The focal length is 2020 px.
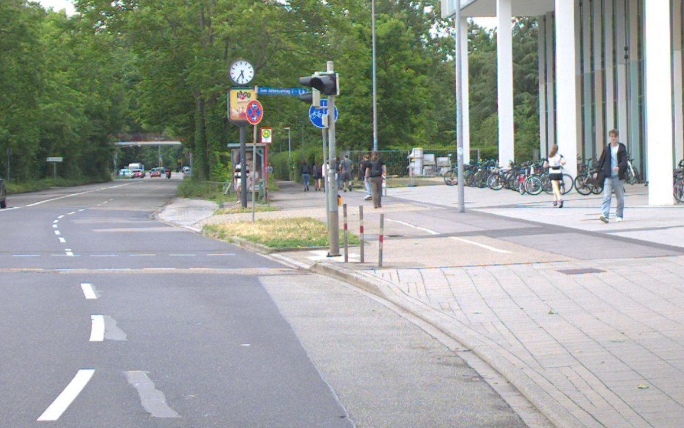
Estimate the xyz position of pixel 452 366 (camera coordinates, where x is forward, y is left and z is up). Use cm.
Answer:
(1526, -84, -114)

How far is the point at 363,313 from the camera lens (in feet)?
69.2

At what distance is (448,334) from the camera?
1857 centimetres

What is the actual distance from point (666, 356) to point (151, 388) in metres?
4.01

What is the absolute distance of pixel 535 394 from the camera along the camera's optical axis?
13.6m

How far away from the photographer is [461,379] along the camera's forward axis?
14613mm

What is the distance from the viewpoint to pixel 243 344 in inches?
688

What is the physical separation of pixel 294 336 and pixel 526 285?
608 cm

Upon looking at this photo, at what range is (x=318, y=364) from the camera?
15455 millimetres

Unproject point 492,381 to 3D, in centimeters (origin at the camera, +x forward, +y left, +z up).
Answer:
(1436, -107, -118)

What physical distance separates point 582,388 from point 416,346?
3895 mm

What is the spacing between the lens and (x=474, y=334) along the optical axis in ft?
59.8

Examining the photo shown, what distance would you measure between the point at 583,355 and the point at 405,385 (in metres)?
2.07

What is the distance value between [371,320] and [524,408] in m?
7.46

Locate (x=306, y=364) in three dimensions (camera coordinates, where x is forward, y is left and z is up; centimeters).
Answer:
(1572, 28, -116)

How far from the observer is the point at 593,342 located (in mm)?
16693

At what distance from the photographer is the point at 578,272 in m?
25.1
